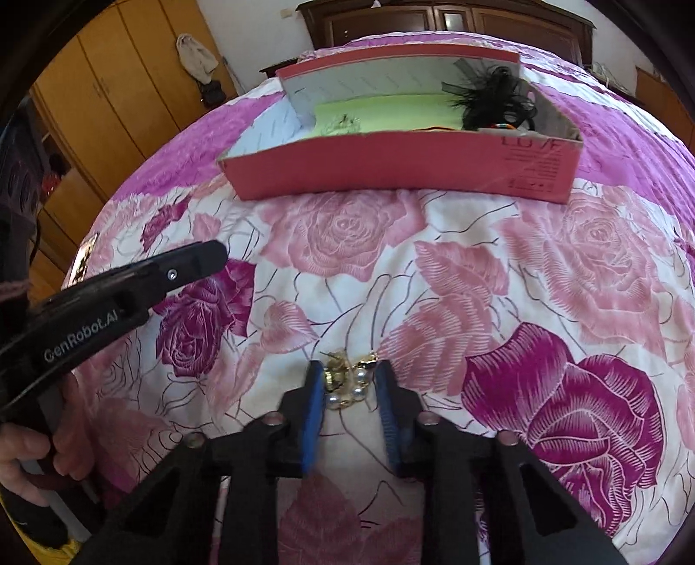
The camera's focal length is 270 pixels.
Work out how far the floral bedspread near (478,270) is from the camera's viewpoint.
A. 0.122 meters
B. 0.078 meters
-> A
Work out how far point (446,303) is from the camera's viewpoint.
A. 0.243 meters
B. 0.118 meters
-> B
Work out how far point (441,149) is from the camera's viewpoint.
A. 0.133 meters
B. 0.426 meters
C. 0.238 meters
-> A
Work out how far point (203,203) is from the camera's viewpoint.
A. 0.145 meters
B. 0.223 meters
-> B
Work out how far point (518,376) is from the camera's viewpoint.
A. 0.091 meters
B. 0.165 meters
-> A
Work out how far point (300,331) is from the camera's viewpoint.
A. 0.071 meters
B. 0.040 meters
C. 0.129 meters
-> C
